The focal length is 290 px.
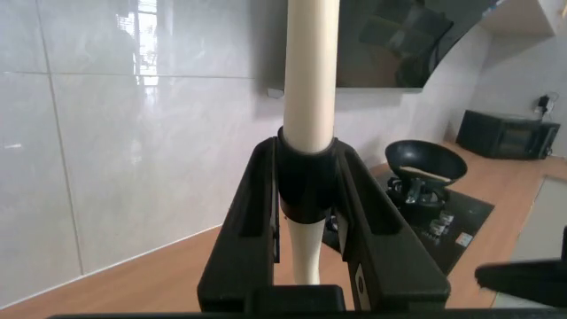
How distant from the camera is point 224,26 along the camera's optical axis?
62.5cm

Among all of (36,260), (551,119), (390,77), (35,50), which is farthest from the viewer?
(551,119)

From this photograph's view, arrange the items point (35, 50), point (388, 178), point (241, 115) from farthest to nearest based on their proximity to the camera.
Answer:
point (388, 178) → point (241, 115) → point (35, 50)

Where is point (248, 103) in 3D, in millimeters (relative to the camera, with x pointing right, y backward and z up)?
(-82, -749, 153)

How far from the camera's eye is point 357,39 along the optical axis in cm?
71.8

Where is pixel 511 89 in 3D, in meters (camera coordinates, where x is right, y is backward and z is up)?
(1.497, -1.851, 0.471)

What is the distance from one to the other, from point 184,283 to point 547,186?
5.314 ft

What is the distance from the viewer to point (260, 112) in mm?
791

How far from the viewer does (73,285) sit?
555 millimetres

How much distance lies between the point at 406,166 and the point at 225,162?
2.585 ft

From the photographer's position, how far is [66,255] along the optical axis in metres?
0.562

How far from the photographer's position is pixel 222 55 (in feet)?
2.126

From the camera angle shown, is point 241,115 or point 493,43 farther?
point 493,43

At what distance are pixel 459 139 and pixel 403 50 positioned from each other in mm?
1200

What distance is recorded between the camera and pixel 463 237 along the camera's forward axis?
83.5 centimetres

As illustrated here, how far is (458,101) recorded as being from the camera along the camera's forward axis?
1850 millimetres

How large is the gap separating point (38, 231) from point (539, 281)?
0.689 metres

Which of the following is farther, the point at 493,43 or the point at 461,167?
the point at 493,43

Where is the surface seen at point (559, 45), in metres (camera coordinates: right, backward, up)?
(1.625, -1.671, 0.680)

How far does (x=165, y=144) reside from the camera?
24.63 inches

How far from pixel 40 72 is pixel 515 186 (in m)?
1.650

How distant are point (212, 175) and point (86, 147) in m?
0.288

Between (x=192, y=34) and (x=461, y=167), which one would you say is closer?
(x=192, y=34)
